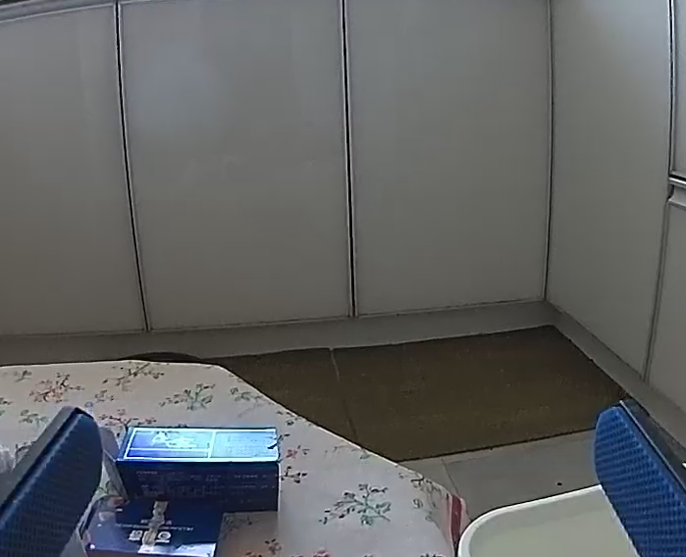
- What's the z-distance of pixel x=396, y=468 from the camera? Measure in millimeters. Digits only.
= 445
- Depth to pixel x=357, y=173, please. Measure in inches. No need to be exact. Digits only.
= 42
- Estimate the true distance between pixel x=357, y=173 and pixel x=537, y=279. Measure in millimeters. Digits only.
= 431
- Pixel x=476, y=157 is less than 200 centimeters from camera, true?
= Yes.
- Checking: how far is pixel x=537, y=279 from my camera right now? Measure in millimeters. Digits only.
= 1190
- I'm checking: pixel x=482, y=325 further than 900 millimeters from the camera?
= Yes.
